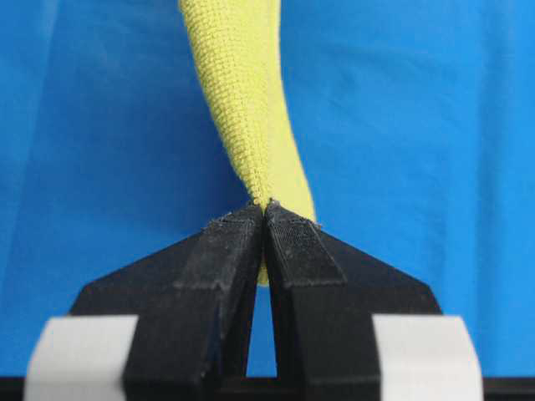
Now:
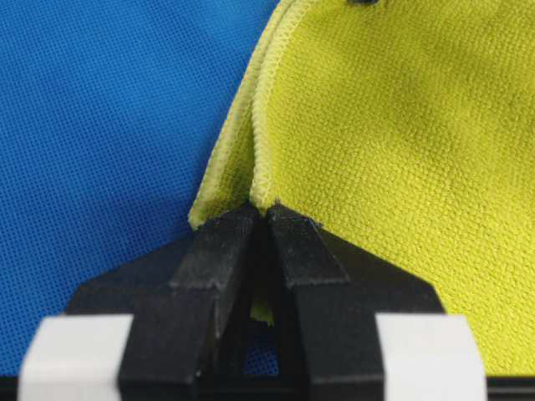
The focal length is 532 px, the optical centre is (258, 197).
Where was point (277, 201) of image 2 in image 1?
moved
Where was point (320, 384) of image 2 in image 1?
on the gripper
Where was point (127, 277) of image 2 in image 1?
on the gripper
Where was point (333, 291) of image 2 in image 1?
on the gripper
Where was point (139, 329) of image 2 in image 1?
on the gripper
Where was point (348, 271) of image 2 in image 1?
on the gripper
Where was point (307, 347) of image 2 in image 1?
on the gripper
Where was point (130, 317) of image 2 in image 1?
on the gripper
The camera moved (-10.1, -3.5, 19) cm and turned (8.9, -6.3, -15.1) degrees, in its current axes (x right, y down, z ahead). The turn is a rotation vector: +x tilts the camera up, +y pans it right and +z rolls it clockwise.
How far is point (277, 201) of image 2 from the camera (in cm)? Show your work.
In image 1: it moved, so can't triangulate
Estimated depth ~ 15.7 cm
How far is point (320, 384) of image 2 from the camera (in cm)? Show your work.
In image 1: it moves with the camera, so can't triangulate
Estimated depth ~ 7.3 cm
